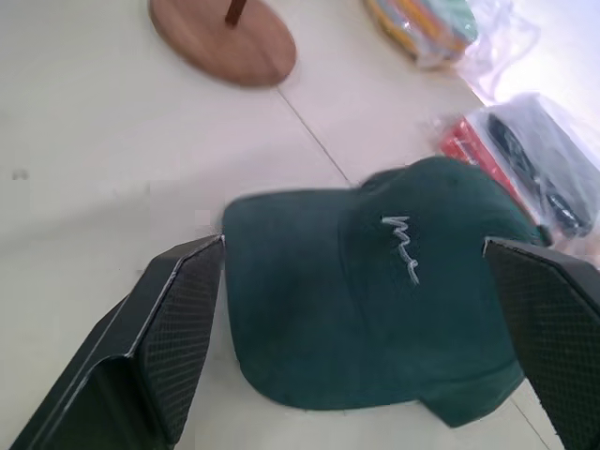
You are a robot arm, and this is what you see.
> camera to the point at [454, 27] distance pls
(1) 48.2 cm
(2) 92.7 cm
(1)
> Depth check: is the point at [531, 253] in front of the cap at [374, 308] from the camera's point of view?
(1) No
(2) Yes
(2)
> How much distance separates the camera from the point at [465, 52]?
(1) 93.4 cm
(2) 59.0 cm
(2)
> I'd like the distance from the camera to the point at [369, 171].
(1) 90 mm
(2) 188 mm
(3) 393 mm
(3)
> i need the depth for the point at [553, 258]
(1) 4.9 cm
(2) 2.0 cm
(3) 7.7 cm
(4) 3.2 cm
(3)
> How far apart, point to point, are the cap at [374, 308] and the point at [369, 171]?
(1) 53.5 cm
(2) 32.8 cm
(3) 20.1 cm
(3)
